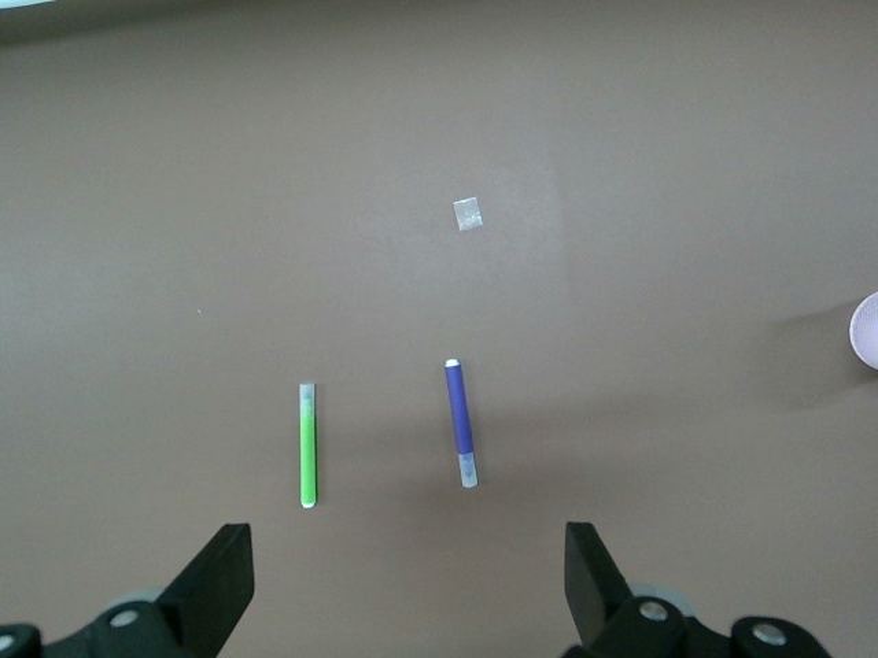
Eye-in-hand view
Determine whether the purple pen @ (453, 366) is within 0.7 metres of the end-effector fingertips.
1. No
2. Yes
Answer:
2
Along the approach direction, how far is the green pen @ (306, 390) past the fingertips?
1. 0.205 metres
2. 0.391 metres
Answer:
2
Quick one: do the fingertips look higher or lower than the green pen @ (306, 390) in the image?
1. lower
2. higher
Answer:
1
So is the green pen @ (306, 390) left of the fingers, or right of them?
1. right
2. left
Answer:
2
